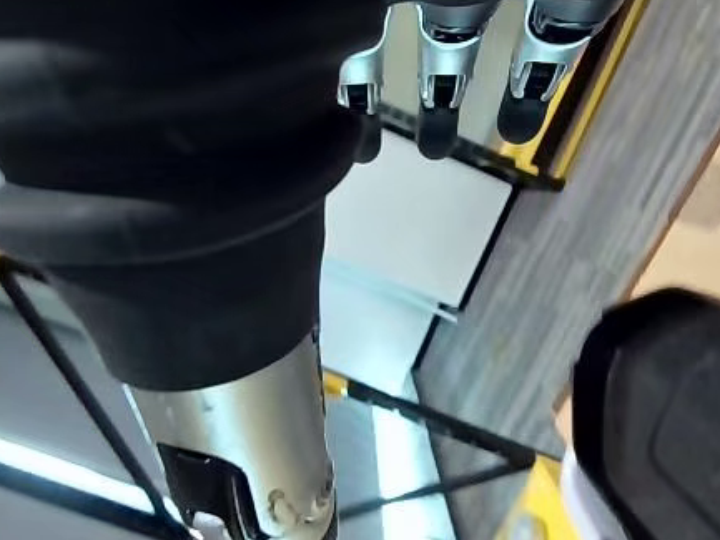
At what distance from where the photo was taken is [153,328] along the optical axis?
6.7 centimetres

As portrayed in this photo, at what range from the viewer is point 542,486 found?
1.00m

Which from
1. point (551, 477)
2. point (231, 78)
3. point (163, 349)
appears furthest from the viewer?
point (551, 477)

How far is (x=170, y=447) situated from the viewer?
0.08 meters

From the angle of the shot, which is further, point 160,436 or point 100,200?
point 160,436

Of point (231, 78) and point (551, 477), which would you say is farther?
point (551, 477)

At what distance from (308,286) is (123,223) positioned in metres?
0.03

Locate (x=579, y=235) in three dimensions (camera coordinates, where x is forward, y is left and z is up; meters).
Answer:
(1.684, -0.742, 0.119)

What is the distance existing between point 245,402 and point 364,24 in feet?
0.18

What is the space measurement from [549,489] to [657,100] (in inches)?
47.31

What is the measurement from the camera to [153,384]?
0.238 feet

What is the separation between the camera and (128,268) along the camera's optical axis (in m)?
0.06

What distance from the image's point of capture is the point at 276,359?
0.07 m

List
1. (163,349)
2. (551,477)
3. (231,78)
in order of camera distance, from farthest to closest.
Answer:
(551,477)
(163,349)
(231,78)

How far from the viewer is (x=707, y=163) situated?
34.5 cm

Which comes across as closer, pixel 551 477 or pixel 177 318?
pixel 177 318

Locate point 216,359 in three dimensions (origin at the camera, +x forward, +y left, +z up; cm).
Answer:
(7.1, 2.0, -1.3)

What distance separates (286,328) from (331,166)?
25 mm

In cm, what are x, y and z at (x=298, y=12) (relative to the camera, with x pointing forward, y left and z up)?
(4.9, 0.6, 2.5)

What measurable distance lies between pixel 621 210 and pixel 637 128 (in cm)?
29.1

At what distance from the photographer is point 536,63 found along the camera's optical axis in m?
0.14

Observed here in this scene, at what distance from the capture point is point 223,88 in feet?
0.16

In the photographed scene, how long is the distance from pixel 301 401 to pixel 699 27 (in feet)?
5.93
